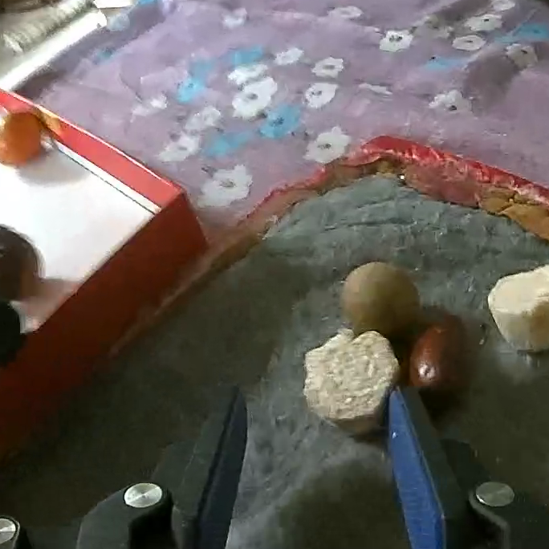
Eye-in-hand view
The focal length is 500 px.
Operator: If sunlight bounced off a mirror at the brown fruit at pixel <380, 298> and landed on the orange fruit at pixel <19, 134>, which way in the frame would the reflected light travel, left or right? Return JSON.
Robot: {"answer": "left"}
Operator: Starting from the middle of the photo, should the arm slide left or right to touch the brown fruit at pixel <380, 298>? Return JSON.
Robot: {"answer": "right"}
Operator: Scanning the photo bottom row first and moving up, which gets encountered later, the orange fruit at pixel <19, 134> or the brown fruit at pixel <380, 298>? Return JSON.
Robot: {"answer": "the orange fruit"}
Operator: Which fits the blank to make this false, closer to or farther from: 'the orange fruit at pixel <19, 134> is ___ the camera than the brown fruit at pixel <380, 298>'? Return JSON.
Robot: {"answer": "closer to"}
